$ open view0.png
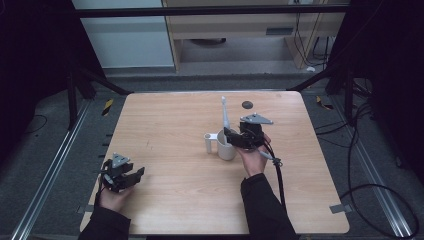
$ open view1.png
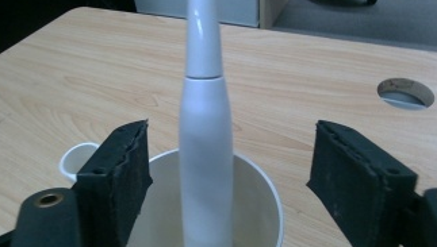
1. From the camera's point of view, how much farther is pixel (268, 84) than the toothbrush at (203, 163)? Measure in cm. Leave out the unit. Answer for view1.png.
21.4
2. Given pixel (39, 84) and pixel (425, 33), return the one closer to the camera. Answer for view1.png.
pixel (39, 84)
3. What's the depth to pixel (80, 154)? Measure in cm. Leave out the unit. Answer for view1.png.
15.3
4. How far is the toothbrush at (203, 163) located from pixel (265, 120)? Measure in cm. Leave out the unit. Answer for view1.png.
18.3
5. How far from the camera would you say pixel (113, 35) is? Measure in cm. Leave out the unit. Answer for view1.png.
44.7
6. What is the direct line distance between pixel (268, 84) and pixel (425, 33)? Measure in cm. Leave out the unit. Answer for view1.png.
144.6
